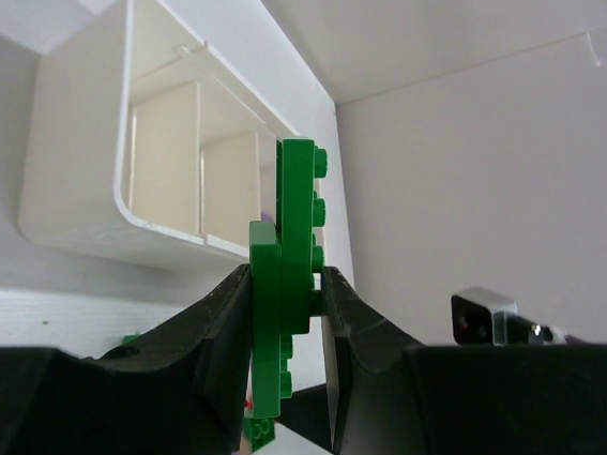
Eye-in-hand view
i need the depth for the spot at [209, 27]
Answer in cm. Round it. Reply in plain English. Seen from the camera, the spot at [209, 27] lies at a depth of 48 cm.
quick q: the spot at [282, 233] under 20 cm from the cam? yep
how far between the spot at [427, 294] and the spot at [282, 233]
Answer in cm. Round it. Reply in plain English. The estimated distance from the spot at [282, 233] to the spot at [427, 294] is 74 cm.
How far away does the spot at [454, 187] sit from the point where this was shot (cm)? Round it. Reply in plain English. From the lens, the spot at [454, 187] is about 83 cm away.
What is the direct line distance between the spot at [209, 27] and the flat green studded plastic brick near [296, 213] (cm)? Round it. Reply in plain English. Straight-line distance, the spot at [209, 27] to the flat green studded plastic brick near [296, 213]: 43 cm.
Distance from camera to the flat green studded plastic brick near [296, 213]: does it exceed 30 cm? nope
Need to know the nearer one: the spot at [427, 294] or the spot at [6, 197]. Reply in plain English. Between the spot at [427, 294] and the spot at [6, 197], the one more in the foreground is the spot at [6, 197].
